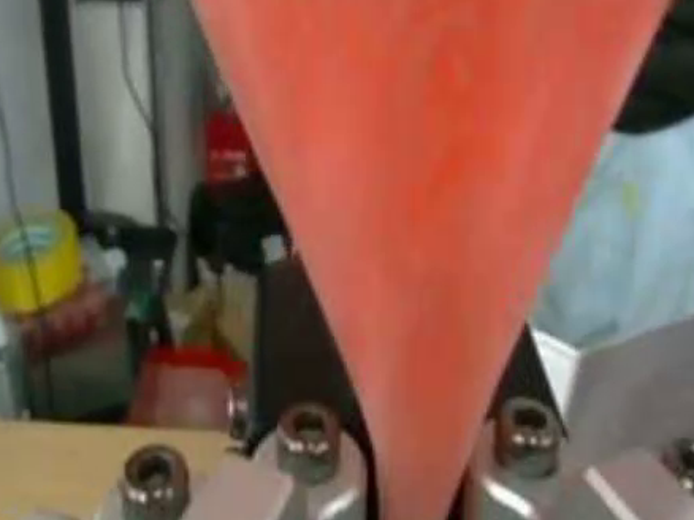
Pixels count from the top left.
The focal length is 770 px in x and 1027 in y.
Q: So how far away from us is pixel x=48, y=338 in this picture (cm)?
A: About 90.9 centimetres
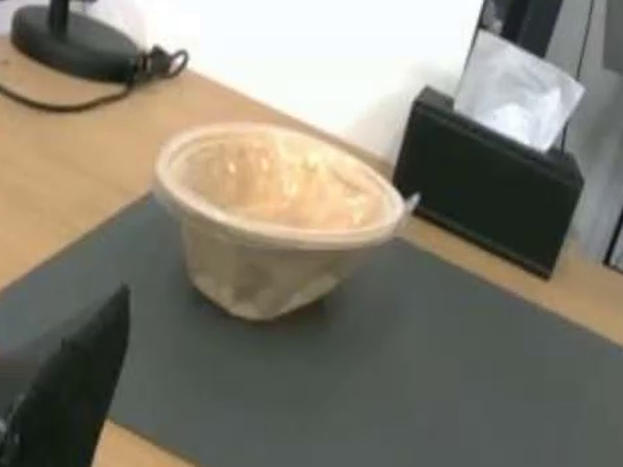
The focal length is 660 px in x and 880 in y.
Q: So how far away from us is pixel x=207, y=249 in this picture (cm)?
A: About 41.7 centimetres
